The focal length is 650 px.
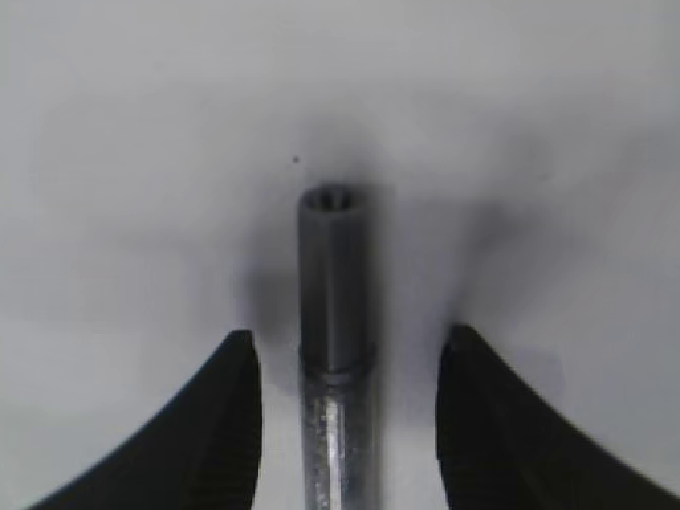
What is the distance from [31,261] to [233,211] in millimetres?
45

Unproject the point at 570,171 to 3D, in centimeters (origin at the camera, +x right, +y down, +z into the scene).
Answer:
(3.7, -1.3, 10.3)

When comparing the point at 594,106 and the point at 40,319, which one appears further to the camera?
the point at 40,319

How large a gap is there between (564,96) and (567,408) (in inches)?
2.39

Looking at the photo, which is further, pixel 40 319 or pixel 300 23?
pixel 40 319

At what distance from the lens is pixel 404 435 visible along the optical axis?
136 mm

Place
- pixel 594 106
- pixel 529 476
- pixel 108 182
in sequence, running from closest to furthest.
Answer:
pixel 529 476 < pixel 594 106 < pixel 108 182

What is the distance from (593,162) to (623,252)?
0.017m

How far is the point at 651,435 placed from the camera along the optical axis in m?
0.125

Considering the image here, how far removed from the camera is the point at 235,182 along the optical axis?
114 millimetres

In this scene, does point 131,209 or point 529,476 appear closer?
point 529,476

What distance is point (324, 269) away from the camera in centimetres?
10.6

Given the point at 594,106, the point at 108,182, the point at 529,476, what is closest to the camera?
the point at 529,476

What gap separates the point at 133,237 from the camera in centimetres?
12.4

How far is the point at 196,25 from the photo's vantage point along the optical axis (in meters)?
0.101

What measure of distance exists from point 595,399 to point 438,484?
3.9 cm

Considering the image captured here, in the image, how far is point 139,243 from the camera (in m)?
0.124

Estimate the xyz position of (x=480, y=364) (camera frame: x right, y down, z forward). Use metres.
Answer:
(0.022, 0.017, 0.101)

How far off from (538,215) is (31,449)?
12.9 centimetres

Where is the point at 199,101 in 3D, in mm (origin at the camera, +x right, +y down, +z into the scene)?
(-23, -26, 108)

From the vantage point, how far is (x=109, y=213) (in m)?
0.122

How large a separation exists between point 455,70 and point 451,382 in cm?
5.0

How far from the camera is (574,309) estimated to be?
0.377 feet
